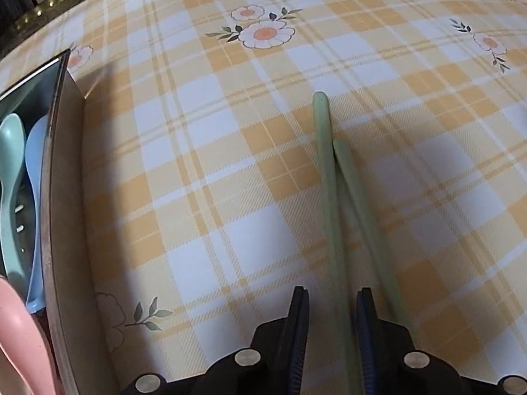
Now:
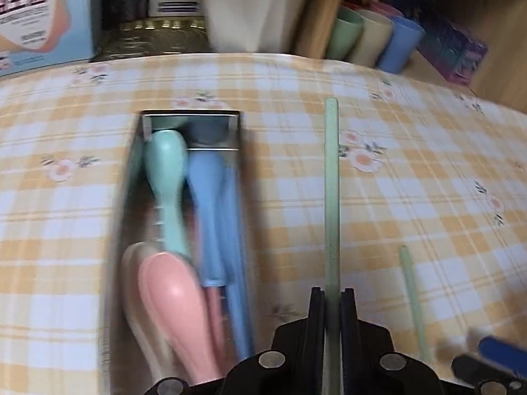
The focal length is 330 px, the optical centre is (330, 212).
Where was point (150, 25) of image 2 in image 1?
[38, 11]
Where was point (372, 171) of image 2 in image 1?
[279, 44]
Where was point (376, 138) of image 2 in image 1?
[286, 2]
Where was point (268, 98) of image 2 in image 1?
[138, 16]
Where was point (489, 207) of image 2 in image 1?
[481, 48]
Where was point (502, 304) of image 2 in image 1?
out of view
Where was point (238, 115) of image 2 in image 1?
[64, 54]
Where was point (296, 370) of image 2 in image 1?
on the gripper
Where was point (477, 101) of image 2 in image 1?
out of view
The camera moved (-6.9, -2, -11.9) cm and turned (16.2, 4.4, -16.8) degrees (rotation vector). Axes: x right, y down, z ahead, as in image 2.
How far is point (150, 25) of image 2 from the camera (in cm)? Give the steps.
Same point in image 1: (38, 11)
Lens distortion: too large to triangulate
Estimated depth ≈ 48.9 cm
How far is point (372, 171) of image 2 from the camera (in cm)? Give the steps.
Same point in image 1: (279, 44)
Lens distortion: too large to triangulate
Estimated depth ≈ 34.2 cm
